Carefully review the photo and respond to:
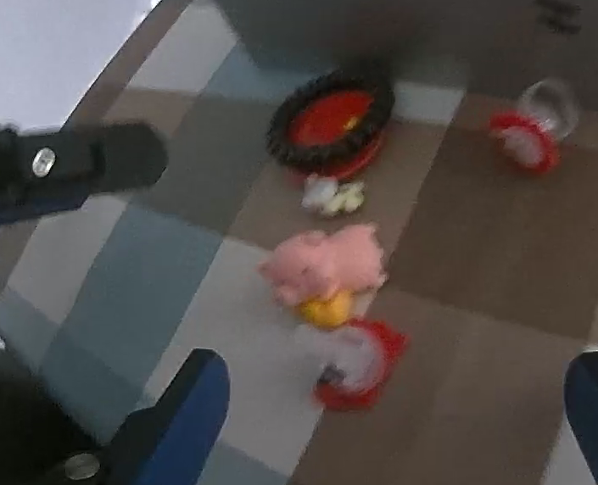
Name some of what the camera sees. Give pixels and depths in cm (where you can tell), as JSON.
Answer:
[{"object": "small white charm", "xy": [332, 197], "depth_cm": 16.8}, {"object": "pink pig charm", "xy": [327, 269], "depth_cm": 14.3}, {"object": "grey box", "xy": [472, 10], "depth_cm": 14.0}, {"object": "dark bead bracelet", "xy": [332, 120]}]

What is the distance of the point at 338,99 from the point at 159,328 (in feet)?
0.35

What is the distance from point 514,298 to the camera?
133 mm

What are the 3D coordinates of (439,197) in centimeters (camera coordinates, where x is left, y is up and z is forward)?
(-4.4, 1.4, 16.0)

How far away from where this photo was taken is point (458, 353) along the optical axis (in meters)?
0.13

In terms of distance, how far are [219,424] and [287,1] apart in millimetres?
146

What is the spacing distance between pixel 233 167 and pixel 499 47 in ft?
0.36

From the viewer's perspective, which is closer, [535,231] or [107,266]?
[535,231]

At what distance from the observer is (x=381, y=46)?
6.95 inches

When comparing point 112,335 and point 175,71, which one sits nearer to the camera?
point 112,335

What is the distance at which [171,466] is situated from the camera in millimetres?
86

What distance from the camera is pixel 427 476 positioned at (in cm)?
12.2

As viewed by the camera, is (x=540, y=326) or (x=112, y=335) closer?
(x=540, y=326)

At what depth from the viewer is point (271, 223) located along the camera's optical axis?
185 mm

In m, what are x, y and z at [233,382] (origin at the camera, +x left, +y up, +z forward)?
(0.022, -0.044, 0.161)

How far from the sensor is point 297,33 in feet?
0.63

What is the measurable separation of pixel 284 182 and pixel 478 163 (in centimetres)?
7.0

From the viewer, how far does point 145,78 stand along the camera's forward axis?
10.74 inches
